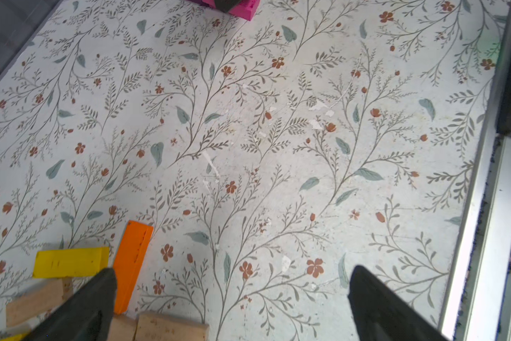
[request] From the fingertips, how far forward (along the gripper axis) is the yellow block seen at (70, 262)?
[reply] 13.1 centimetres
[request] how far is the hand from the orange block seen at (133, 265) at the finger tips
[reply] 22.1 centimetres
[request] How far do the fingertips need to slide left or right to match up with the yellow block seen at (70, 262)?
[reply] 19.2 centimetres to the left
